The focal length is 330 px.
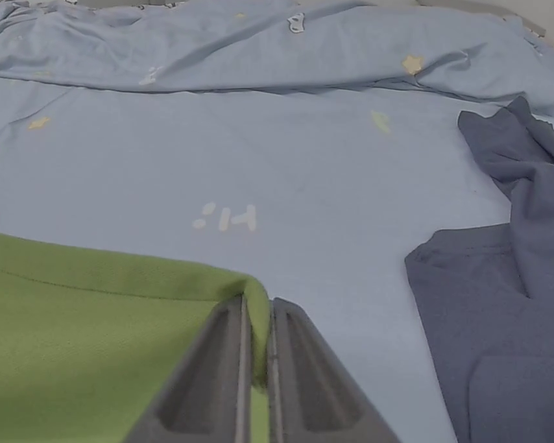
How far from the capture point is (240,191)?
29.3 centimetres

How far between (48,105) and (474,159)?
55.1 cm

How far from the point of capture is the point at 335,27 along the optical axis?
1.505 ft

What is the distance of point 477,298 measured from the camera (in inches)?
8.47

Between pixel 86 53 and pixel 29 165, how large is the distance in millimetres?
276

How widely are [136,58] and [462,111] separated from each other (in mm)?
469

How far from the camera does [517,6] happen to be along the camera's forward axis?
949 mm

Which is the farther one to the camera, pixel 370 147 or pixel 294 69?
pixel 294 69

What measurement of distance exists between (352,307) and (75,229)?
219 mm

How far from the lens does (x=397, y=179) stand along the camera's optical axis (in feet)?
1.01

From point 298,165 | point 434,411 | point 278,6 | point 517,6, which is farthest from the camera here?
point 517,6

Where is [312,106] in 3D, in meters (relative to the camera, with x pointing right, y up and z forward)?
(0.046, 0.142, 0.403)

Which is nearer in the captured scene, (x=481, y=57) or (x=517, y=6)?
(x=481, y=57)

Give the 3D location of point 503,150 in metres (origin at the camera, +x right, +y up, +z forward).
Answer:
(0.232, 0.061, 0.304)

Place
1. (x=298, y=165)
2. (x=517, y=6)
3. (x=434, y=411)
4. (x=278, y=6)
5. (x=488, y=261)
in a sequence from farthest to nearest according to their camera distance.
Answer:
(x=517, y=6)
(x=278, y=6)
(x=298, y=165)
(x=488, y=261)
(x=434, y=411)

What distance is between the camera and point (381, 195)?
0.964 feet

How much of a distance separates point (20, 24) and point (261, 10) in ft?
1.94

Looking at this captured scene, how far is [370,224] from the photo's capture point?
10.67 inches

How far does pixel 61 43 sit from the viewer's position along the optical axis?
0.47 meters

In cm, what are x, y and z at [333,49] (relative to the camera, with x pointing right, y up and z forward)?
(8.6, 24.1, 43.5)

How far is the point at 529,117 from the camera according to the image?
1.200 ft

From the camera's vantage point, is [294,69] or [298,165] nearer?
[298,165]

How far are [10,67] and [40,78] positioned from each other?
4.51 inches
